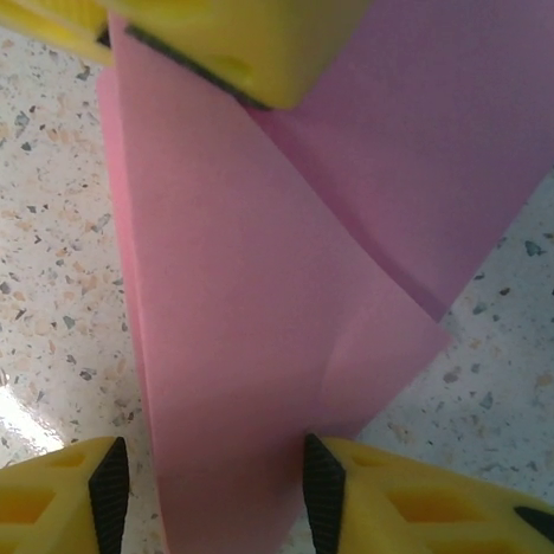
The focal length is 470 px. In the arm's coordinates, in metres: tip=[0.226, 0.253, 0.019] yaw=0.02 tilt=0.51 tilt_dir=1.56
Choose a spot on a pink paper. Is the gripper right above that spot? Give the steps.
Pink paper: at (272, 332)
Spot straight below the gripper: (216, 448)
Gap right in the image ≈ 0.013 m
Gap up in the image ≈ 0.026 m
Image right, in the arm's axes = (cos(yaw), sin(yaw)) = (cos(0.02), sin(0.02)) = (1.000, 0.020)
Image up, in the arm's axes = (-sin(yaw), cos(yaw)) = (-0.020, 1.000)
Move = gap right · image right + gap up · image up = 0.013 · (1.000, 0.020) + 0.026 · (-0.020, 1.000) = (0.012, 0.026) m
Goal = tip + move = (0.226, 0.253) + (0.012, 0.026) = (0.238, 0.279) m
Length of the move = √(0.012² + 0.026²) = 0.029 m
Lined up (within 0.02 m)? 0.029 ≥ 0.02, so no
